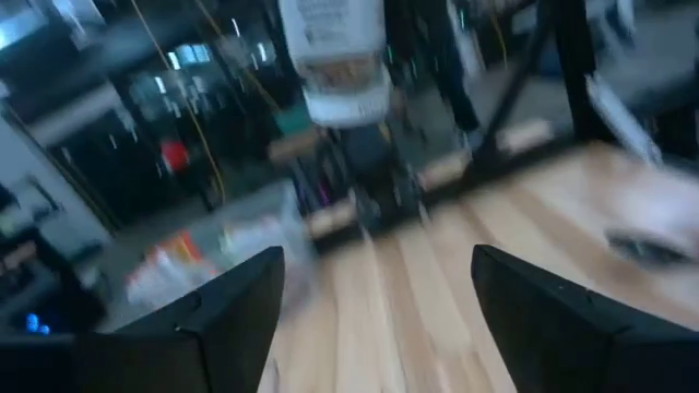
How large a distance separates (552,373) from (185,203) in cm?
481.0

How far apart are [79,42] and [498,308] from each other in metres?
4.87

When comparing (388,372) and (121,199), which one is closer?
(388,372)

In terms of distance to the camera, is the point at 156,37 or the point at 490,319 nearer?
the point at 490,319

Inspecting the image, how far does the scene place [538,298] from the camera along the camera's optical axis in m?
0.08

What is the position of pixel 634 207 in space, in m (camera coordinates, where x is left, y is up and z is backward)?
(-0.344, -0.010, -0.426)

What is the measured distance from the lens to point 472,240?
509 millimetres

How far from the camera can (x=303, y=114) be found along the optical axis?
204.6 centimetres

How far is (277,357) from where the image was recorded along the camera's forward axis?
474mm

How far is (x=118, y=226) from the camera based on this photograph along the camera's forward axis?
4427 mm

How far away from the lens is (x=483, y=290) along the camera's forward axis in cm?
10.0

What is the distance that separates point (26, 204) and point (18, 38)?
5.591 feet

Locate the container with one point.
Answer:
(332, 60)

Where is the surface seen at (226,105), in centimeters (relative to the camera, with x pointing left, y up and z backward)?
(140.1, 106.2, -395.2)

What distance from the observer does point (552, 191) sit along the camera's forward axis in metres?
0.53

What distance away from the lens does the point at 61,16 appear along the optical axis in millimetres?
3555

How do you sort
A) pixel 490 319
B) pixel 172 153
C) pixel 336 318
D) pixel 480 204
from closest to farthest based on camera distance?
1. pixel 490 319
2. pixel 336 318
3. pixel 480 204
4. pixel 172 153

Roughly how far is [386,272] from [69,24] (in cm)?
464.7
